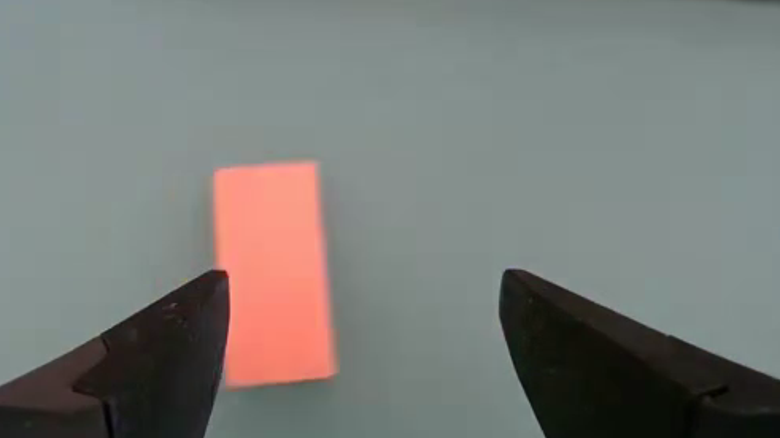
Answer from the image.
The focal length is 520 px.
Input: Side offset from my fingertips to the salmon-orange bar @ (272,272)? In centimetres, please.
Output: 2.3 centimetres to the left
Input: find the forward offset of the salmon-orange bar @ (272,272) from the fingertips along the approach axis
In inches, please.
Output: About 1.1 inches
